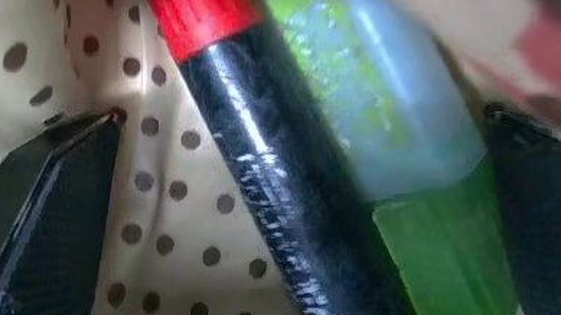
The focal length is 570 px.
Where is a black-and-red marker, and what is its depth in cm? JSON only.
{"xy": [280, 153], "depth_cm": 9.4}
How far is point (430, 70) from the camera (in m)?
0.093
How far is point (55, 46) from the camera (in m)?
0.086
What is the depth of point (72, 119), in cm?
9.1
